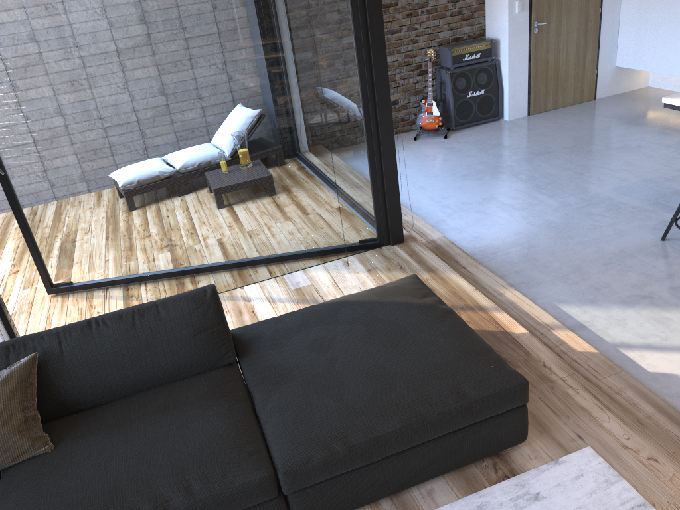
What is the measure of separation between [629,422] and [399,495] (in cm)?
101

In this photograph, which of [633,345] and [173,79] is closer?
[633,345]

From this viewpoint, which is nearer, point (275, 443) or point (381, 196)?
point (275, 443)

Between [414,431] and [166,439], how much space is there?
0.91 meters

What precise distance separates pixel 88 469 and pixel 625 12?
748 centimetres

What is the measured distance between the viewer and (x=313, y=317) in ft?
9.11

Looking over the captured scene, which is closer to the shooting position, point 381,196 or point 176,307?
point 176,307

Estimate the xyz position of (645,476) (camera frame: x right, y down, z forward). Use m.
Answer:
(1.14, 0.79, 2.20)

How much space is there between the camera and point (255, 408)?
234 centimetres

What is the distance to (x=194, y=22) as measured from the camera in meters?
3.46

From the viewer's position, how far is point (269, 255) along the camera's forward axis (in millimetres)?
4196

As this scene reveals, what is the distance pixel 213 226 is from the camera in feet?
13.4

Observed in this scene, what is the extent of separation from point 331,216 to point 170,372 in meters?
1.91

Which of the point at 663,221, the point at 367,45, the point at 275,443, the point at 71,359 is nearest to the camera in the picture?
the point at 275,443

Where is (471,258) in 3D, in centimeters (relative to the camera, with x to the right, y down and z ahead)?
(91, -4, 404)

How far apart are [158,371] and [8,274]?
9.70ft

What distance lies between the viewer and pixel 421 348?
8.03 feet

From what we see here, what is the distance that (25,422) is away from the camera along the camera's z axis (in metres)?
2.20

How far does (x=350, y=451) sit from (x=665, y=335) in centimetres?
209

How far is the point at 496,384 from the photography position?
88.1 inches

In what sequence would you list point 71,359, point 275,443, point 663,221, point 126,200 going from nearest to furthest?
point 275,443 < point 71,359 < point 126,200 < point 663,221

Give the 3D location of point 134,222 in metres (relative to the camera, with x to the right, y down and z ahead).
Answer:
(-1.41, -0.29, 4.03)

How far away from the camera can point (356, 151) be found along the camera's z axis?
12.7 feet
